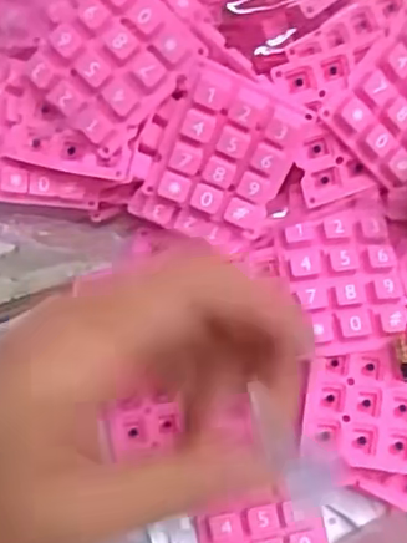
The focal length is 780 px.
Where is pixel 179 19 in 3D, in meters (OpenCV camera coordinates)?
(-0.009, -0.099, 0.306)

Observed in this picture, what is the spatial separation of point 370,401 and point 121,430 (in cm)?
12.3

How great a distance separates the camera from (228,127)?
0.970 ft

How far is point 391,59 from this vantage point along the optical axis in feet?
1.00

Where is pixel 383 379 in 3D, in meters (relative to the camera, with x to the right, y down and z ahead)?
(0.071, 0.043, 0.303)

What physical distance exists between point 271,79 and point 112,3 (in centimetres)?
6.8

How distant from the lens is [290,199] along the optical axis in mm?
336

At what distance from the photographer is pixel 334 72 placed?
12.22 inches

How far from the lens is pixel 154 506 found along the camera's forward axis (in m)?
0.22

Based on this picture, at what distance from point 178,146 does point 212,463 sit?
134 millimetres

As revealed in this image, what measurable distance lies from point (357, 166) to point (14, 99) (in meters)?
0.14

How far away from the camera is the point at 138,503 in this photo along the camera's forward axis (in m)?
0.21

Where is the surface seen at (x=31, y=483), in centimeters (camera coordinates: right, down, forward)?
(-4.5, 5.6, 20.8)

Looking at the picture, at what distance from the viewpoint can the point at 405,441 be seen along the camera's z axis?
29.0cm

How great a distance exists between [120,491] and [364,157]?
17.4cm

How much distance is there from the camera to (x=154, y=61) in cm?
30.3

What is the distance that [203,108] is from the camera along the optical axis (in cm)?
29.4
